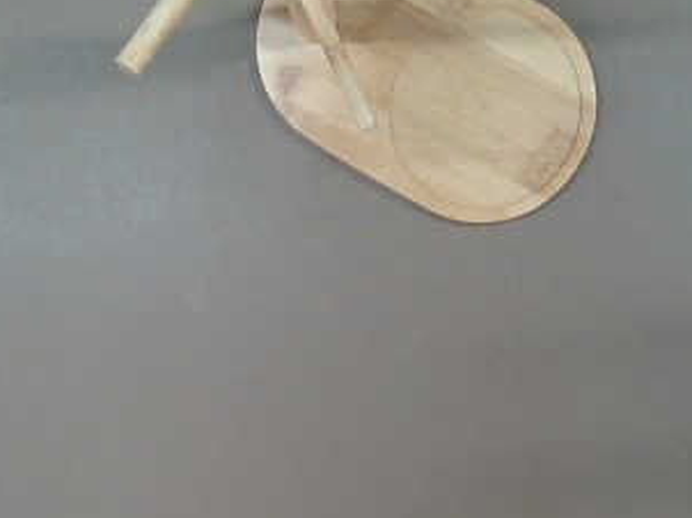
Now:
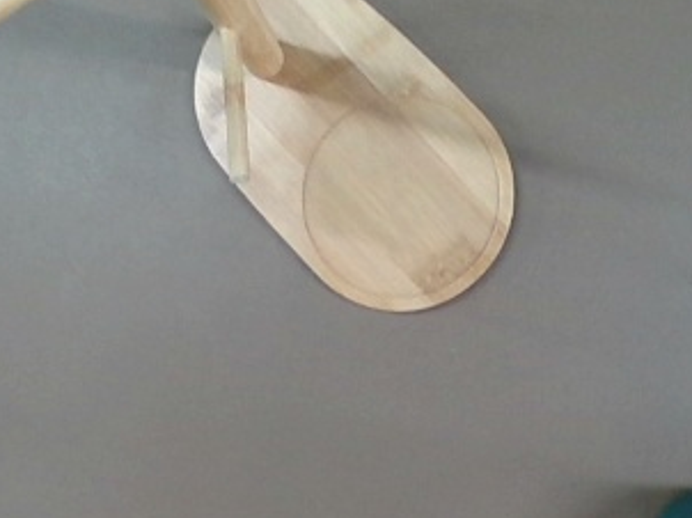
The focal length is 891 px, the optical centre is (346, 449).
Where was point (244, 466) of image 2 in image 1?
[411, 412]
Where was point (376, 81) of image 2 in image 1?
[429, 7]
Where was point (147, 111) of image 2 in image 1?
[220, 111]
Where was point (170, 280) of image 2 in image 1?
[290, 262]
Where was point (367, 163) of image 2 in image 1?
[443, 88]
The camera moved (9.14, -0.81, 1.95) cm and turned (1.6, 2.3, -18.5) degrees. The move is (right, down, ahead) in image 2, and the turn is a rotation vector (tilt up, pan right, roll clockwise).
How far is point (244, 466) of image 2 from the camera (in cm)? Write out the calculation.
Same point in image 1: (411, 412)
Lens distortion: small
With the camera's turn undone = (411, 412) rotated by (-1.6, -2.3, 18.5) degrees = (380, 453)
Parallax in x = 380 − 244 = 136 px
Pixels from centre = 380 − 346 = 34 px
Depth = (focal length × move right − pixels from centre × move ahead) / parallax = (891 × 9.14 − 34 × 1.95) / 136 = (8143.74 − 66.3) / 136 = 8077.44 / 136 = 59.4 cm
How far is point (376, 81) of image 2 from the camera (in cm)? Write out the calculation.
Same point in image 1: (429, 7)
Lens distortion: small
With the camera's turn undone = (429, 7) rotated by (-1.6, -2.3, 18.5) degrees = (522, 82)
Parallax in x = 522 − 376 = 146 px
Pixels from centre = 522 − 346 = 176 px
Depth = (focal length × move right − pixels from centre × move ahead) / parallax = (891 × 9.14 − 176 × 1.95) / 146 = (8143.74 − 343.2) / 146 = 7800.54 / 146 = 53.4 cm
